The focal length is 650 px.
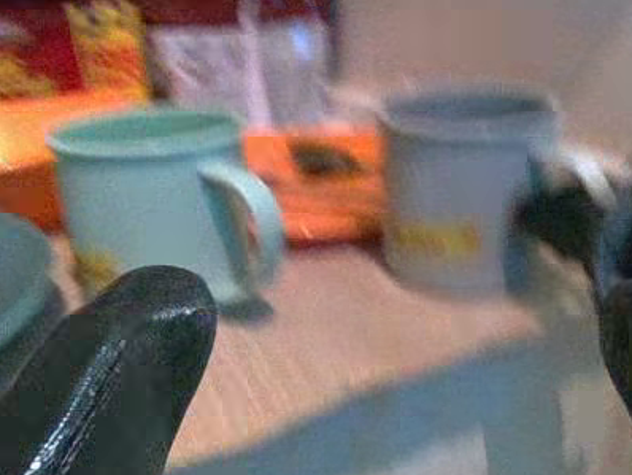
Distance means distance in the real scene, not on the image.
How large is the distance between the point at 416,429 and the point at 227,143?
0.16 metres

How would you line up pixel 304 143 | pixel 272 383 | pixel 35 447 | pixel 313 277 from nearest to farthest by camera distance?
pixel 35 447
pixel 272 383
pixel 313 277
pixel 304 143

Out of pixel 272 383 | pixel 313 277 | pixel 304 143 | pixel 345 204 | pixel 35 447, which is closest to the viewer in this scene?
pixel 35 447

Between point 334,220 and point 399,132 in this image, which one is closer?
point 399,132

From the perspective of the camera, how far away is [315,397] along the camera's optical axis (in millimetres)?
228

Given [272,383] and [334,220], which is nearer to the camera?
[272,383]

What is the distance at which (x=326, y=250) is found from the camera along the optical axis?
1.104ft

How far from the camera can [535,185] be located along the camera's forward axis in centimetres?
25.5

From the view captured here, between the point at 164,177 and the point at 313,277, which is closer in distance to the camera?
the point at 164,177

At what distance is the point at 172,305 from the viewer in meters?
0.08

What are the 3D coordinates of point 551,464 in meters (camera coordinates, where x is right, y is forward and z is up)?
(0.141, 0.378, -0.136)

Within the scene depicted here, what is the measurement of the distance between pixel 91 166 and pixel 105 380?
0.19 metres

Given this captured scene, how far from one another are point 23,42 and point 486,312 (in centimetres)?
38.8

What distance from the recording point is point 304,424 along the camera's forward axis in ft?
0.72

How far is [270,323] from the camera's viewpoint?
0.27m

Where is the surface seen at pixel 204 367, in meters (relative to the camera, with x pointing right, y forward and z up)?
(-0.017, 0.098, -0.019)

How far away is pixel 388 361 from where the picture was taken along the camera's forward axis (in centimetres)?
24.6

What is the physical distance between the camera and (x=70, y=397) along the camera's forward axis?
6.5 centimetres

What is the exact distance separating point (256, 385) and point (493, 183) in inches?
4.71

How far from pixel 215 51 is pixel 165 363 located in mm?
476

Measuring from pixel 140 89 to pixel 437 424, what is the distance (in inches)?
14.31

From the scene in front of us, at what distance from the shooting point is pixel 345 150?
0.48 m

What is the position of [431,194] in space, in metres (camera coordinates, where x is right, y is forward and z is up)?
(0.049, 0.270, 0.018)
